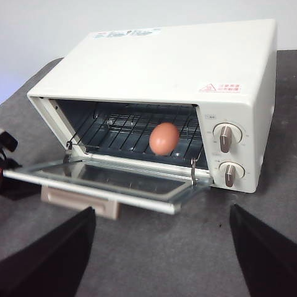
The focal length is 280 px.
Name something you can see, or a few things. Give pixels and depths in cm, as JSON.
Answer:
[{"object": "reddish-brown egg", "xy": [163, 138], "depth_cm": 41.8}, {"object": "cream toaster oven", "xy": [175, 62], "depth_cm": 40.4}]

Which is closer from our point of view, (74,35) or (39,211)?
(39,211)

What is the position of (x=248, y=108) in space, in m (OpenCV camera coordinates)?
(0.112, -0.046, 0.308)

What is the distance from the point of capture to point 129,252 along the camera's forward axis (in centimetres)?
44.2

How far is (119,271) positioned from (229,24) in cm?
42.1

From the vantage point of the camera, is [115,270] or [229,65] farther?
[115,270]

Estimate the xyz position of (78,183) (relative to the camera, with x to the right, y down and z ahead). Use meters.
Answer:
(-0.104, 0.052, 0.419)

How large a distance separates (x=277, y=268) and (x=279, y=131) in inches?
19.72

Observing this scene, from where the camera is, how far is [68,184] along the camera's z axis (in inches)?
16.07

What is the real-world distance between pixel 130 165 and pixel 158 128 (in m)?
0.124

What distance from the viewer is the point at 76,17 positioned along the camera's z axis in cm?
84.1

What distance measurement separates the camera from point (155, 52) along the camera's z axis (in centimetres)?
44.1

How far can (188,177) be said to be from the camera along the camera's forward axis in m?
0.466

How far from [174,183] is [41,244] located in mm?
373

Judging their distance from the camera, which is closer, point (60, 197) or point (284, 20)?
point (60, 197)

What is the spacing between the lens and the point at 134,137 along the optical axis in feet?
2.004

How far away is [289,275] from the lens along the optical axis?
73 mm

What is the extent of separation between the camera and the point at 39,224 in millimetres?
535
